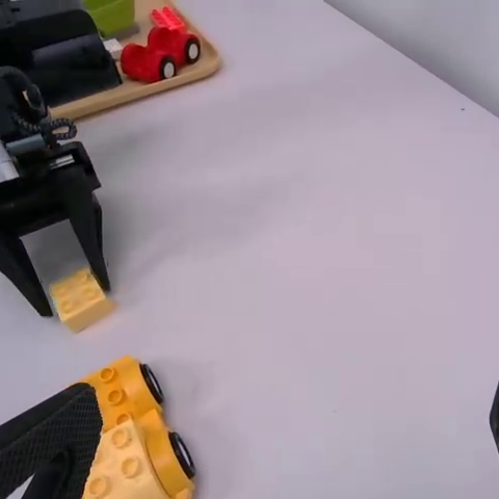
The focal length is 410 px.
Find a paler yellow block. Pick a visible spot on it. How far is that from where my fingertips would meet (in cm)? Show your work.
Where the fingertips would meet: pixel (294, 403), depth ≈ 9.5 cm
Paler yellow block: pixel (78, 296), depth ≈ 28.4 cm
Ahead = object depth − fingertip depth = 28.4 − 9.5 = 18.9 cm
Right of the fingertips ≈ -15.0 cm
Down from the fingertips ≈ -0.5 cm
Total distance = √(ahead² + right² + down²) = √(18.9² + (-15.0)² + (-0.5)²) = 24.1 cm
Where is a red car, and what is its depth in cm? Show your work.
Pixel: (171, 49)
Opposite edges: (127, 75), (192, 33)
Size in pixels = √((192 − 127)² + (75 − 33)²) = 77 px
Actual size ≈ 9.1 cm
Distance from the camera = focal length × actual size / size in pixels = 410 × 9.1 / 77 = 48.5 cm
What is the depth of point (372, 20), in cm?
55.6
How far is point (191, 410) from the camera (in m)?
0.254
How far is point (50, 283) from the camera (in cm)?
31.5
